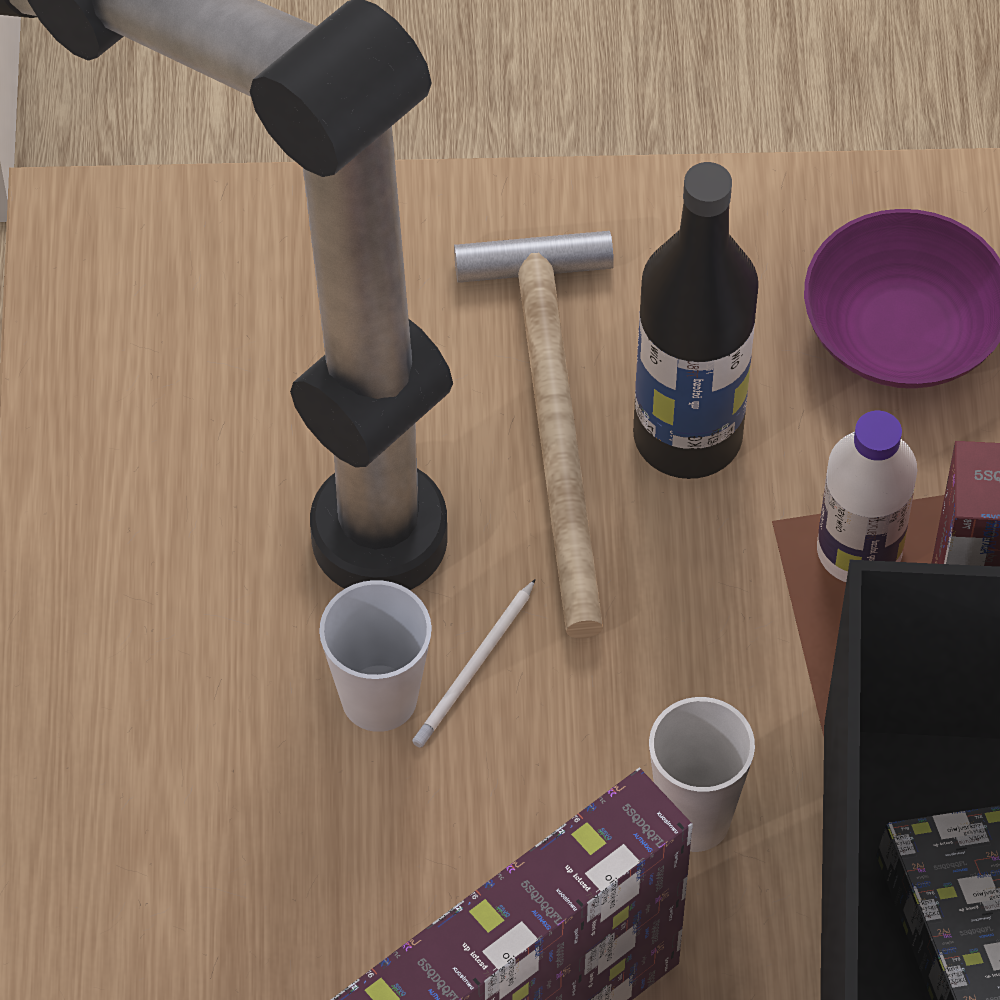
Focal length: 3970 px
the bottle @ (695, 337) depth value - 2.56 m.
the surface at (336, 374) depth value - 2.48 m.
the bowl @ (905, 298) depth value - 2.79 m.
